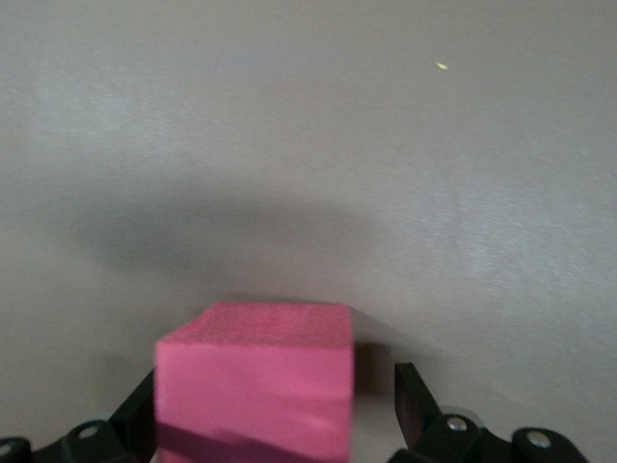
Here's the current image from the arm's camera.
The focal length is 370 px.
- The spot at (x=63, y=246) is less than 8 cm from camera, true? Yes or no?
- no
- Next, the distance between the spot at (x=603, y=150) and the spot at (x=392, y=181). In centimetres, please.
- Looks like 8.9 cm.
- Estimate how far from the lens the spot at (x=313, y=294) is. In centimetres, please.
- 16.8 cm, roughly.
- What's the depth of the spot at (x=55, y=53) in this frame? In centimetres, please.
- It's about 17.5 cm away.
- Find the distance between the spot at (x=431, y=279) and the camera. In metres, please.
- Approximately 0.163 m.
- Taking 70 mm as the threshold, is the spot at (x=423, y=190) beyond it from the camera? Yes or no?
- yes
